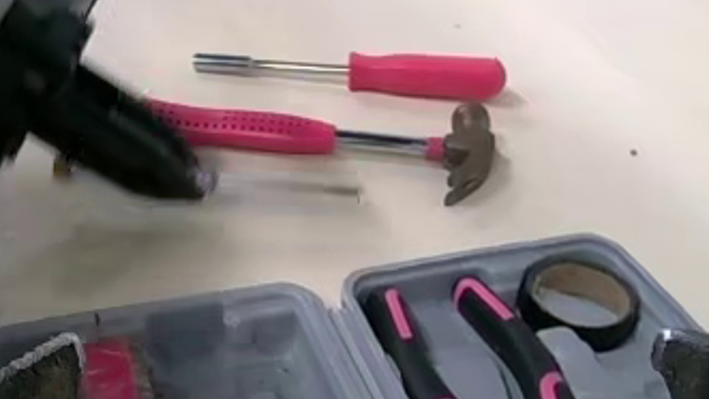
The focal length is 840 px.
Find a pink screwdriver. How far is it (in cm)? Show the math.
Position in the image: (453, 78)
Edge pixels: (193, 64), (505, 80)
Size in the image = sqrt((505 - 193)^2 + (80 - 64)^2) = 312 px
Real size ≈ 17.2 cm
Depth = focal length * real size / size in the image = 840 * 17.2 / 312 = 46.3 cm
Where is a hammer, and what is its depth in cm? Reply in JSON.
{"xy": [210, 127], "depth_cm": 40.6}
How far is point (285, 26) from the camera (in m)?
0.52
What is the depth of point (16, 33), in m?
0.30
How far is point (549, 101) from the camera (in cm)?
45.6
